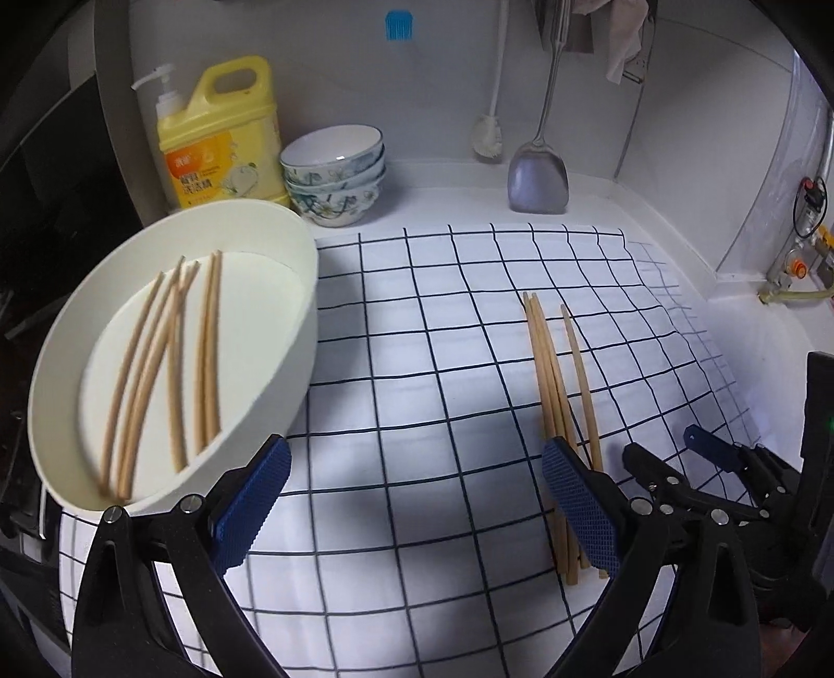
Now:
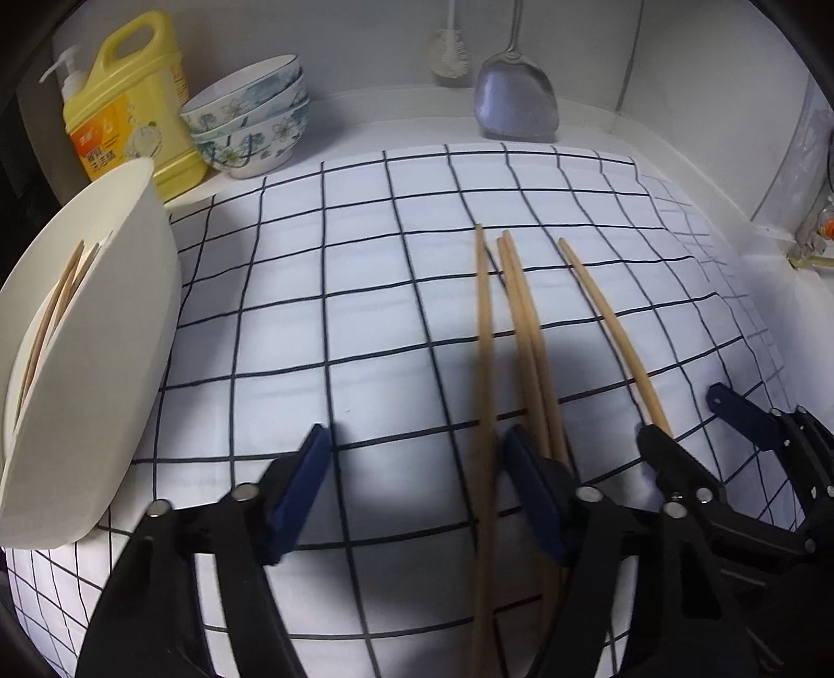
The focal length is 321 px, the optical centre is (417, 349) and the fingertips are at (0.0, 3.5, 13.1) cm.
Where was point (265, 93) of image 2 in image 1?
[362, 165]
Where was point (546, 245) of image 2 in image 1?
[559, 302]
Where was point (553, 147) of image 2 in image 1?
[564, 225]
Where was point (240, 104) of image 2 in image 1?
[343, 170]
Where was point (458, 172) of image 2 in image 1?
[501, 246]
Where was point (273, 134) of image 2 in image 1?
[363, 198]
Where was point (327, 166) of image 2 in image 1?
[408, 233]
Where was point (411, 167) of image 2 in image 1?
[469, 240]
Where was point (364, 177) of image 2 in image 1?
[437, 245]
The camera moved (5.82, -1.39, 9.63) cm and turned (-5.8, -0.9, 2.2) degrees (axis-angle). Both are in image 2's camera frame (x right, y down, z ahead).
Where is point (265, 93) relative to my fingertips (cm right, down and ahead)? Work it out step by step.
Same point in image 1: (362, 165)
Lens distortion: too large to triangulate
Estimated depth ~ 16.7 cm
Right of the camera ~ -11.7 cm
Down from the camera ~ -19.7 cm
From the fingertips = (right, down, depth) - fingertips = (-11.7, -19.7, 16.7) - (0.0, 3.5, 13.1) = (-11.7, -23.2, 3.6) cm
Is that point where the fingertips would close? no
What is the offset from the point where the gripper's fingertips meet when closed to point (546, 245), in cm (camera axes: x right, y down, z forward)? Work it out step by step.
Same point in image 1: (559, 302)
Lens distortion: too large to triangulate
Estimated depth ~ 18.1 cm
Right of the camera ~ 8.0 cm
Down from the camera ~ -6.5 cm
From the fingertips = (right, down, depth) - fingertips = (8.0, -6.5, 18.1) - (0.0, 3.5, 13.1) = (8.0, -10.0, 5.0) cm
Is that point where the fingertips would close? no
